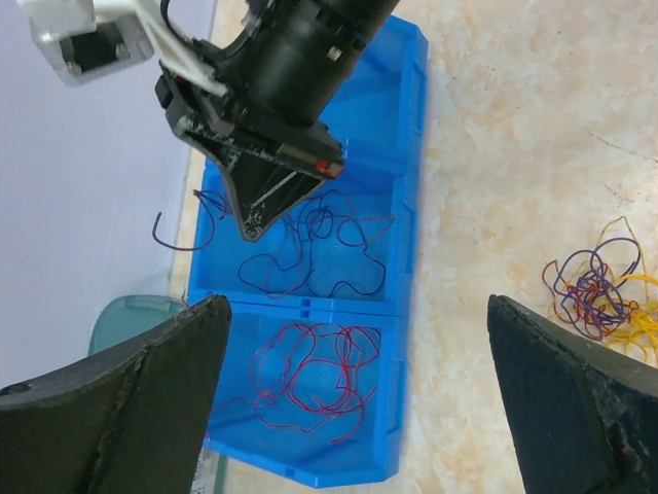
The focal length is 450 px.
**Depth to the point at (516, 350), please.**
11.6cm.

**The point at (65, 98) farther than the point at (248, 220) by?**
32.0cm.

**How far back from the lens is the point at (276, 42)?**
21.8cm.

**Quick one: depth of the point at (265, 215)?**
30.3cm.

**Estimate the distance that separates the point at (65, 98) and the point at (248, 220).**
47.8cm.

